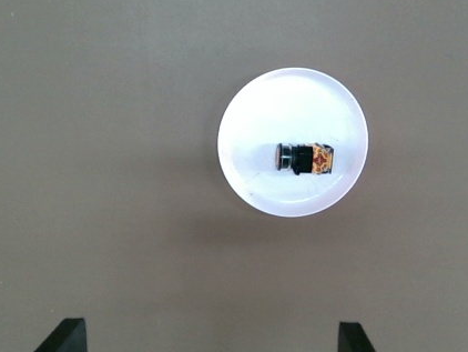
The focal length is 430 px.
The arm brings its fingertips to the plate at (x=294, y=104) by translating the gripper 0.076 m right, 0.104 m up and 0.381 m forward.
